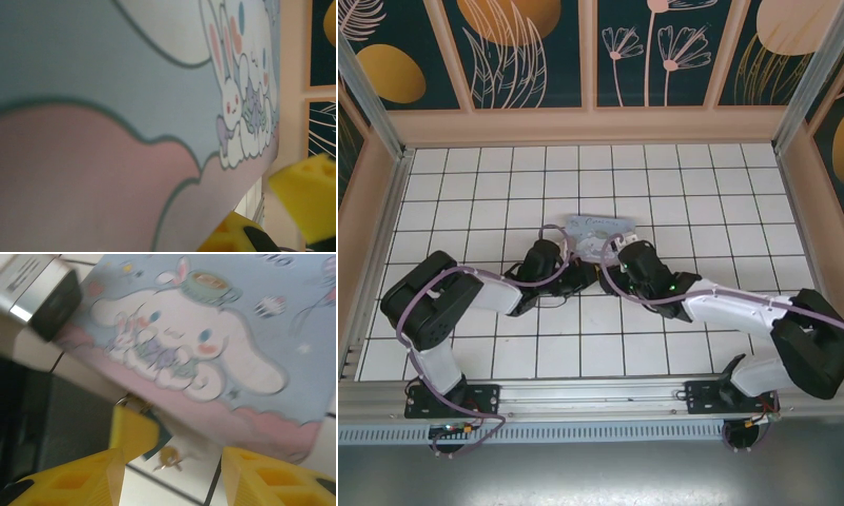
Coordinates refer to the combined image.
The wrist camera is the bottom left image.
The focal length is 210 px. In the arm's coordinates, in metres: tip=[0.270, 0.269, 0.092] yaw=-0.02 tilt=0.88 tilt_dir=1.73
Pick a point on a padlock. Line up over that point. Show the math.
Padlock: pixel (167, 456)
Where the gripper would land: (193, 463)
Offset right in the image ≈ -0.022 m
Offset up in the image ≈ 0.006 m
Image right, in the arm's axes = (cos(yaw), sin(yaw)) = (cos(-0.02), sin(-0.02)) = (1.000, -0.020)
Image up, in the arm's axes = (-sin(yaw), cos(yaw)) = (0.020, 1.000)
Move = offset right × image right + offset up × image up = -0.022 × (1.000, -0.020) + 0.006 × (0.020, 1.000) = (-0.022, 0.006) m
New position = tip + move = (0.270, 0.269) + (-0.022, 0.006) = (0.248, 0.275) m
Distance to move = √((-0.022)² + 0.006²) = 0.023 m
Lined up to begin with (within 0.02 m)? 0.023 ≥ 0.02, so no
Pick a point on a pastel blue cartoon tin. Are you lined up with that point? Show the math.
Pastel blue cartoon tin: pixel (272, 312)
Where the gripper would land: (193, 463)
Offset right in the image ≈ 0.057 m
Offset up in the image ≈ 0.076 m
Image right, in the arm's axes = (cos(yaw), sin(yaw)) = (cos(-0.02), sin(-0.02)) = (1.000, -0.020)
Image up, in the arm's axes = (-sin(yaw), cos(yaw)) = (0.020, 1.000)
Move = offset right × image right + offset up × image up = 0.057 × (1.000, -0.020) + 0.076 × (0.020, 1.000) = (0.059, 0.075) m
New position = tip + move = (0.270, 0.269) + (0.059, 0.075) = (0.329, 0.344) m
Distance to move = √(0.059² + 0.075²) = 0.095 m
Lined up (within 0.02 m)? 0.095 ≥ 0.02, so no
